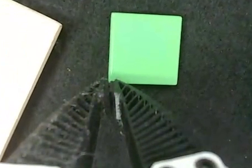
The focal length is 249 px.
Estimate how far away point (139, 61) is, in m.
0.128
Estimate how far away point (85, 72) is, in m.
0.134
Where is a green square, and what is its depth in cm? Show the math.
Position in the image: (146, 48)
Opposite edges: (109, 47), (179, 51)
Apparent size = √((179 − 109)² + (51 − 47)²) = 70 px
Physical size ≈ 3.6 cm
Distance from the camera = focal length × physical size / apparent size = 249 × 3.6 / 70 = 12.8 cm
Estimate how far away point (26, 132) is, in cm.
13.6
